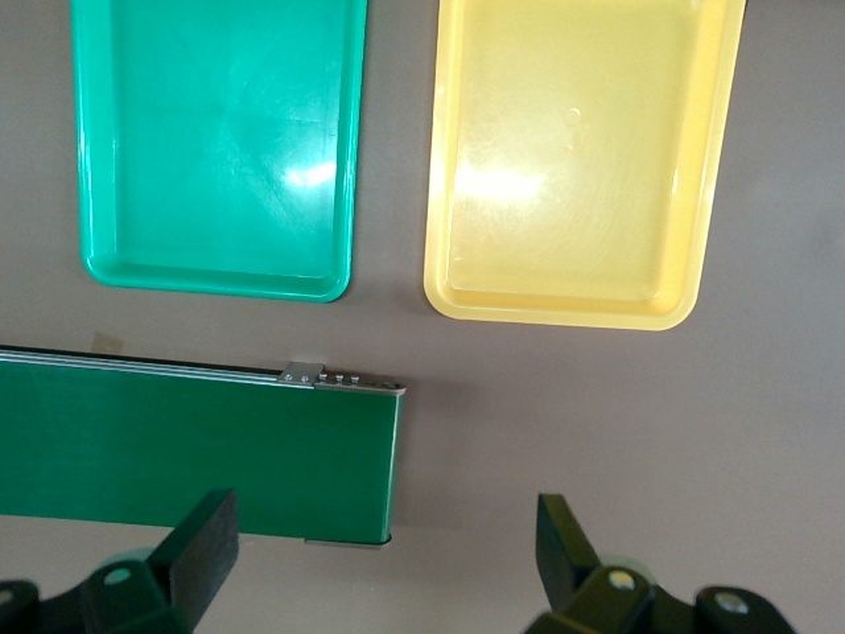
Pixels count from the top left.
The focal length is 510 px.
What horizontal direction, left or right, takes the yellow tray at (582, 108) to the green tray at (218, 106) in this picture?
left
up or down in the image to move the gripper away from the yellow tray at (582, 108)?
down
